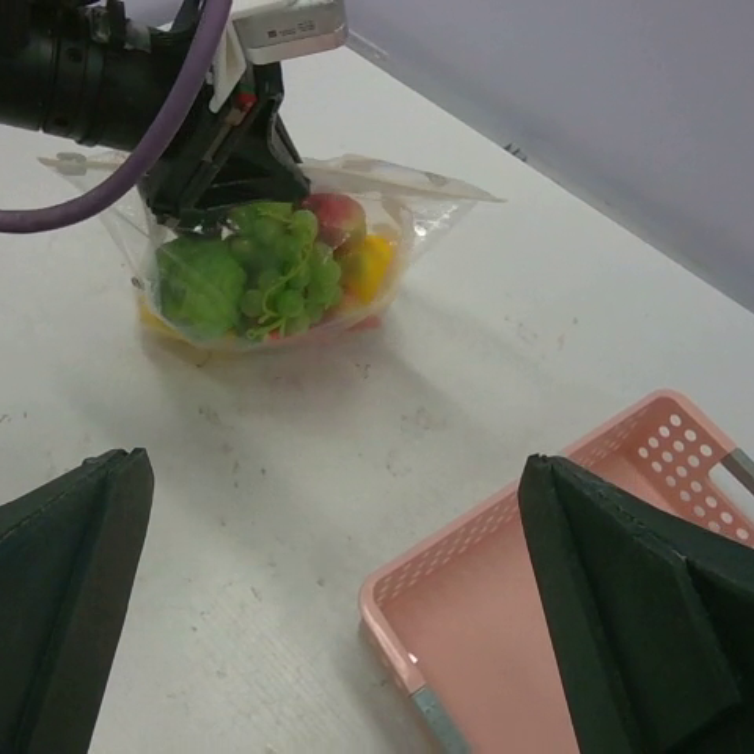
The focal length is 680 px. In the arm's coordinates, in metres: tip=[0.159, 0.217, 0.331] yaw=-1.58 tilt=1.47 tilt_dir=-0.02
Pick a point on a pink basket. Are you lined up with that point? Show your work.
Pink basket: at (451, 603)
Spot straight below the gripper: (278, 704)
Gap right in the picture ~ 0.116 m
Gap up in the picture ~ 0.067 m
Picture right, in the arm's axes = (cos(yaw), sin(yaw)) = (cos(-1.58), sin(-1.58)) = (-0.009, -1.000)
Picture up, in the arm's axes = (-sin(yaw), cos(yaw)) = (1.000, -0.009)
Move = gap right * picture right + gap up * picture up = 0.116 * (-0.009, -1.000) + 0.067 * (1.000, -0.009) = (0.066, -0.117) m
Goal = tip + move = (0.159, 0.217) + (0.066, -0.117) = (0.225, 0.100) m
Length of the move = sqrt(0.066**2 + (-0.117)**2) = 0.134 m
Lined up (within 0.02 m)? 0.134 >= 0.02, so no
